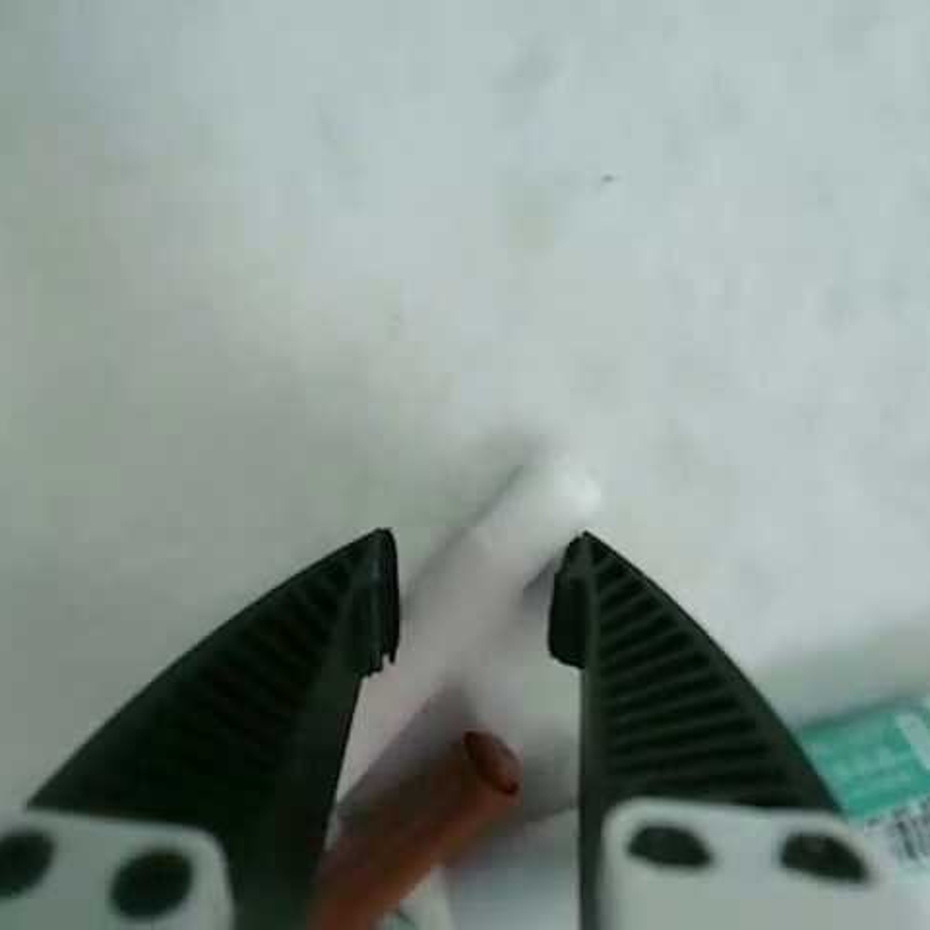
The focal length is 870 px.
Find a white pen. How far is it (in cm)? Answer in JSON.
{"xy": [518, 520], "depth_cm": 15.0}
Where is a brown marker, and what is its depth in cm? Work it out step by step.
Location: (421, 824)
Endpoints: (375, 798), (432, 868)
Span in pixels = √((432 - 375)² + (868 - 798)²) = 90 px
Real span ≈ 1.6 cm
Distance from the camera = focal length × real span / span in pixels = 870 × 1.6 / 90 = 15.5 cm
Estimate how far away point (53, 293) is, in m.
0.16
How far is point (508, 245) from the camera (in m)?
0.15
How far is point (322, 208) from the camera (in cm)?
14.9
